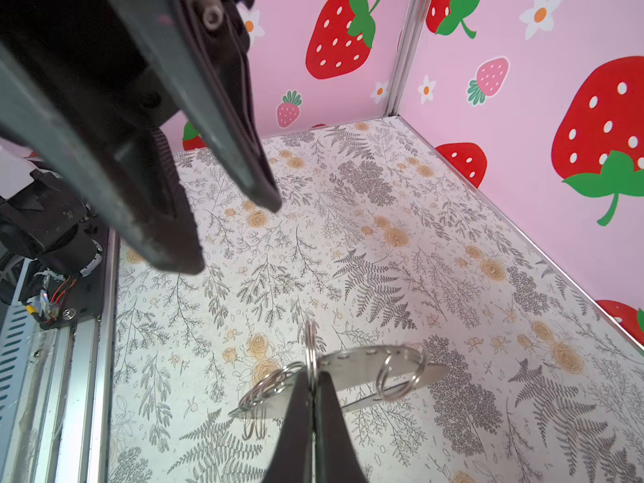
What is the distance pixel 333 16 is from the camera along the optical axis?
60.3 cm

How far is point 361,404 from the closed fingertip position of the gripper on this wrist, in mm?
283

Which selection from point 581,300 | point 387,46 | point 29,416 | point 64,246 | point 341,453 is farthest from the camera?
point 387,46

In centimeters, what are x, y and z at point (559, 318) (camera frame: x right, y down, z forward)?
(37.5, 11.3, 44.2)

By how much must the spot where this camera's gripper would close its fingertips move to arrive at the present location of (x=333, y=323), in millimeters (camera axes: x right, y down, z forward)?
(20, 64, 309)

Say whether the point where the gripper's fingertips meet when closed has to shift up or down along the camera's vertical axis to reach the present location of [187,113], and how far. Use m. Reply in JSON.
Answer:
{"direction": "up", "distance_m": 0.074}

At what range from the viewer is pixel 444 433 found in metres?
0.335

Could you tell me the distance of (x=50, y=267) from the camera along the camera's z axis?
37.3 centimetres

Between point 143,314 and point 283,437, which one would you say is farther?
point 143,314

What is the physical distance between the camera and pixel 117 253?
17.61 inches

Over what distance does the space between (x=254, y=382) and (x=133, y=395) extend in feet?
0.478

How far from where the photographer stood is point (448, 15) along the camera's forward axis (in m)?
0.602

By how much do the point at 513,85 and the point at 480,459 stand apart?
22.94 inches

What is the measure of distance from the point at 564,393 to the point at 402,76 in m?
0.733

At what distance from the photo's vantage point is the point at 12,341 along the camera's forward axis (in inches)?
13.67

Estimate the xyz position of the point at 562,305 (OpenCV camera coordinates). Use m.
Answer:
(0.391, 0.098, 0.455)

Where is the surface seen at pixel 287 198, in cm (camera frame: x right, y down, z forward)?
(-7.1, -8.2, 55.0)

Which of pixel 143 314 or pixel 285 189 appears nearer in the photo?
pixel 143 314

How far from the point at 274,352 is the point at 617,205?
561 mm

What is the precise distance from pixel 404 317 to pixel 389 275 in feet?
0.230

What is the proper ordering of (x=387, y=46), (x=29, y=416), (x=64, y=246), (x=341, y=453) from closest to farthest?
(x=341, y=453) → (x=29, y=416) → (x=64, y=246) → (x=387, y=46)

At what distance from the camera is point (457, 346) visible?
1.312ft

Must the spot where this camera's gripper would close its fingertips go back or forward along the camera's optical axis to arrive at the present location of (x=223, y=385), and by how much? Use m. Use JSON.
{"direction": "forward", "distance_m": 0.248}

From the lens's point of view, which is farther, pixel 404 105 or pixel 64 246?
pixel 404 105

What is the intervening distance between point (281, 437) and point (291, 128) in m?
0.772

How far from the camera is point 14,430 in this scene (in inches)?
11.62

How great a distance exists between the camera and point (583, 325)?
438 millimetres
